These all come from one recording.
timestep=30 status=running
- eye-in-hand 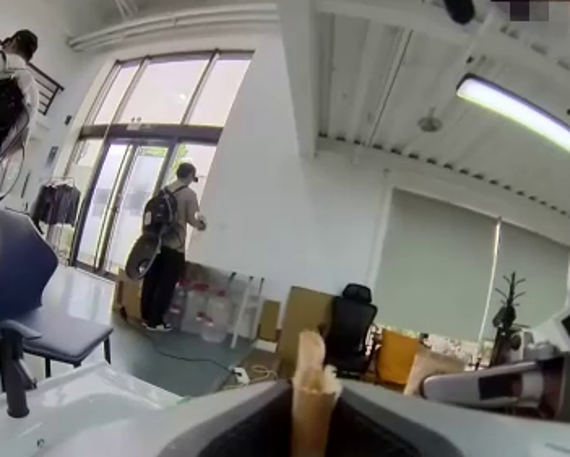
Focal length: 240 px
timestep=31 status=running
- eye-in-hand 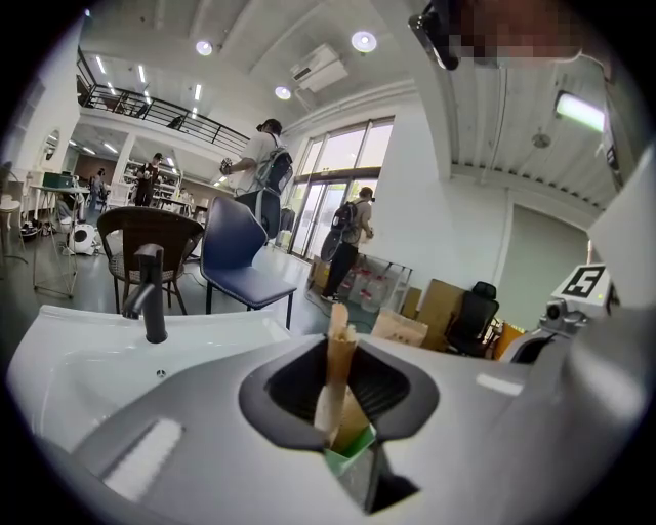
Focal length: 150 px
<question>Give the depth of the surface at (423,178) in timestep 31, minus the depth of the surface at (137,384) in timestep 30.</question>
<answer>1.74 meters</answer>
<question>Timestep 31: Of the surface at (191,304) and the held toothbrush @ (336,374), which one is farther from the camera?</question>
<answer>the surface at (191,304)</answer>
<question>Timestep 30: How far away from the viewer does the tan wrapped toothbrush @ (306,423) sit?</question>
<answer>0.07 meters</answer>
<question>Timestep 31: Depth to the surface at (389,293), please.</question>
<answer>2.05 meters</answer>
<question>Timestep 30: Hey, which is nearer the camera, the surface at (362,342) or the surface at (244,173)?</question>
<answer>the surface at (362,342)</answer>
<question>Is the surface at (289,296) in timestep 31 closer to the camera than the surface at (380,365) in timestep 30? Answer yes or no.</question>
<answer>yes</answer>
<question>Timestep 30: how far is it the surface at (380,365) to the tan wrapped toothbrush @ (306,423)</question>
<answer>2.30 meters</answer>
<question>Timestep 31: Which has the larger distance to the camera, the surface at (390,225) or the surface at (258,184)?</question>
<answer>the surface at (390,225)</answer>
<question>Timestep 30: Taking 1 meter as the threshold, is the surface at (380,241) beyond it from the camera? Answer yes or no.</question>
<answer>yes</answer>
